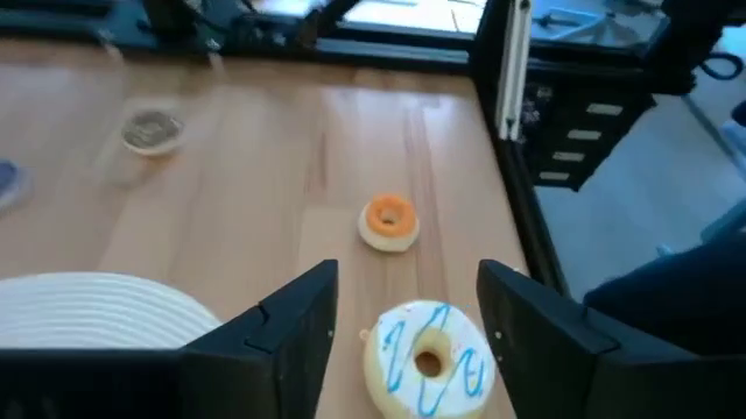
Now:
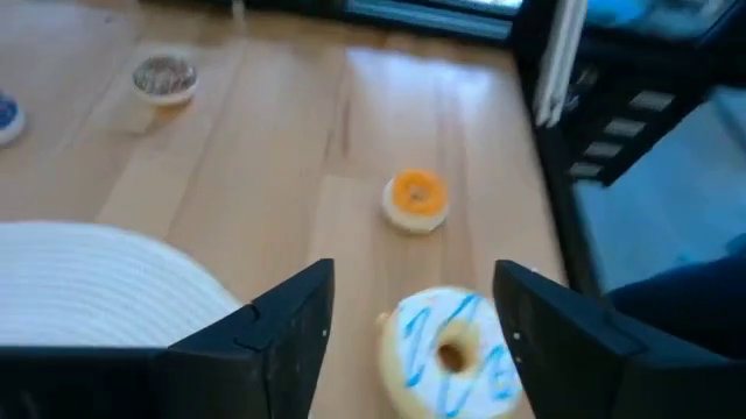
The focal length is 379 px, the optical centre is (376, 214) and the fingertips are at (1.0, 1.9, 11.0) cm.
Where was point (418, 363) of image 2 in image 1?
[397, 370]
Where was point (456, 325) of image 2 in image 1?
[430, 333]
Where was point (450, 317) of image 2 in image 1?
[424, 327]
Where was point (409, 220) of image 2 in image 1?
[385, 242]
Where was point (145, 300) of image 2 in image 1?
[143, 335]
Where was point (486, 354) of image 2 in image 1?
[458, 357]
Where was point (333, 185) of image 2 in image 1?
[314, 216]
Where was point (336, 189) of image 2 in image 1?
[316, 219]
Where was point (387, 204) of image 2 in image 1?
[363, 228]
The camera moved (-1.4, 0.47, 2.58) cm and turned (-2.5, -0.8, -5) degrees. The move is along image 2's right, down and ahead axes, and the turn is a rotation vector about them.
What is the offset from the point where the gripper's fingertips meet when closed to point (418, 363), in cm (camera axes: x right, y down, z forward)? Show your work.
Same point in image 1: (397, 370)
Lens distortion: small
Corrected for the turn = (397, 370) rotated by (2.5, 0.8, 5) degrees = (389, 353)
Parallax in x = 389 − 418 = -29 px
Pixels from centre = 389 − 376 = 13 px
Depth = (focal length × move right − pixels from centre × move ahead) / parallax = (379 × (-1.4) − 13 × 2.58) / (-29) = (-530.6 − 33.54) / (-29) = -564.14 / (-29) = 19.5 cm
Right of the camera = (x − centre x) × depth / focal length = (418 − 376) × 19.5 / 379 = 2.2 cm
Down from the camera = (y − centre y) × depth / focal length = (363 − 214) × 19.5 / 379 = 7.7 cm
From the fingertips = (right, down, depth) − fingertips = (2.2, 7.7, 19.5) − (1.0, 1.9, 11.0) = (1.2, 5.8, 8.5) cm
Is that point where the fingertips would close? no
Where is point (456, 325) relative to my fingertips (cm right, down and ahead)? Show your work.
Same point in image 1: (430, 333)
Lens distortion: small
Corrected for the turn = (430, 333) rotated by (2.5, 0.8, 5) degrees = (425, 320)
Parallax in x = 425 − 456 = -31 px
Pixels from centre = 425 − 376 = 49 px
Depth = (focal length × move right − pixels from centre × move ahead) / parallax = (379 × (-1.4) − 49 × 2.58) / (-31) = (-530.6 − 126.42) / (-31) = -657.02 / (-31) = 21.2 cm
Right of the camera = (x − centre x) × depth / focal length = (456 − 376) × 21.2 / 379 = 4.5 cm
Down from the camera = (y − centre y) × depth / focal length = (325 − 214) × 21.2 / 379 = 6.2 cm
From the fingertips = (right, down, depth) − fingertips = (4.5, 6.2, 21.2) − (1.0, 1.9, 11.0) = (3.5, 4.3, 10.2) cm
Is that point where the fingertips would close? no
